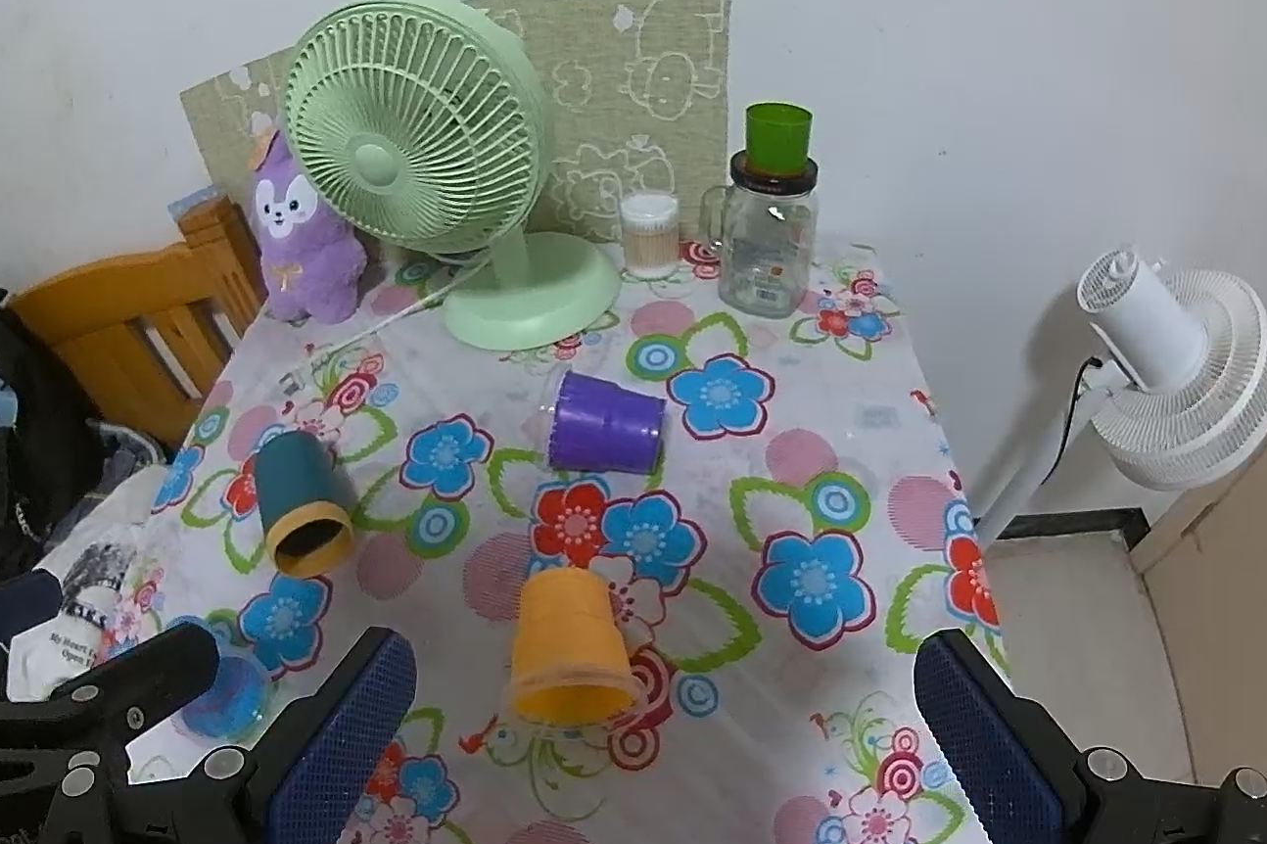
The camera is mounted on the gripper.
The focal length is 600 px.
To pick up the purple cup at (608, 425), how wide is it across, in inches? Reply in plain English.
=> 3 inches
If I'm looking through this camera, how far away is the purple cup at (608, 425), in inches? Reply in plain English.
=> About 16 inches.
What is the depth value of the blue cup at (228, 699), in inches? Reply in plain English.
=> It's 13 inches away.
